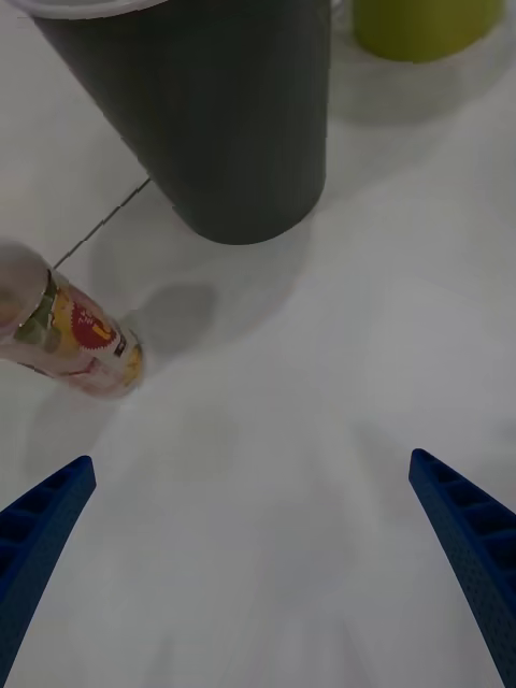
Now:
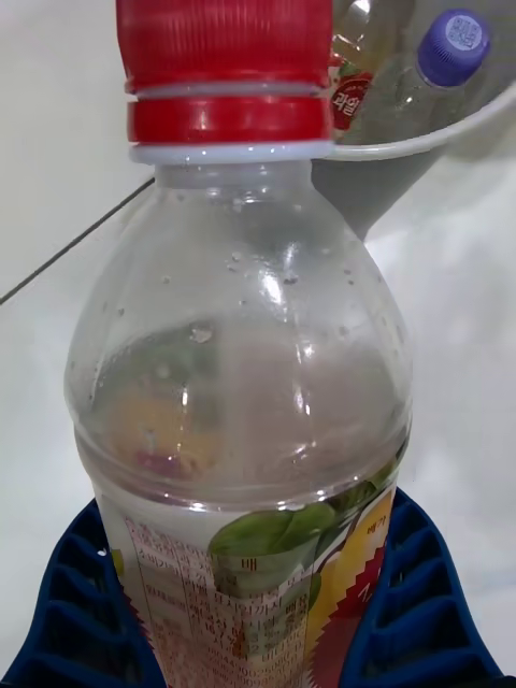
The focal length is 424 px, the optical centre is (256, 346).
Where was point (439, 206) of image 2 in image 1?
[388, 165]
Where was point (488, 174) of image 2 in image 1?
[434, 128]
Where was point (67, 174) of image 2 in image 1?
[51, 215]
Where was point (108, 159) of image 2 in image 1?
[83, 196]
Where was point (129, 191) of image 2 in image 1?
[100, 216]
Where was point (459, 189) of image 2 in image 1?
[406, 147]
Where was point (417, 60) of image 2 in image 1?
out of view
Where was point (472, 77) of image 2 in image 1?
out of view
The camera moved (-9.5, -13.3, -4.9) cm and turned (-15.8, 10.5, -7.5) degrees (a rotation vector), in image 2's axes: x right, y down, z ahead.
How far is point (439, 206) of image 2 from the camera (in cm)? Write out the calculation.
In image 1: (388, 165)
Lens distortion: small
Corrected for the turn = (388, 165) rotated by (15.8, -10.5, 7.5) degrees = (354, 35)
Parallax in y = 35 - 206 = -171 px
Pixels from centre = 35 - 346 = -311 px
Depth = (focal length * move down - pixels from centre * move ahead) / parallax = (424 * (-13.3) - (-311) * (-4.9)) / (-171) = (-5639.2 - 1523.9) / (-171) = -7163.1 / (-171) = 41.9 cm
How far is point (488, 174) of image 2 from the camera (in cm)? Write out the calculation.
In image 1: (434, 128)
Lens distortion: small
Corrected for the turn = (434, 128) rotated by (15.8, -10.5, 7.5) degrees = (411, 1)
Parallax in y = 1 - 174 = -173 px
Pixels from centre = 1 - 346 = -345 px
Depth = (focal length * move down - pixels from centre * move ahead) / parallax = (424 * (-13.3) - (-345) * (-4.9)) / (-173) = (-5639.2 - 1690.5) / (-173) = -7329.7 / (-173) = 42.4 cm
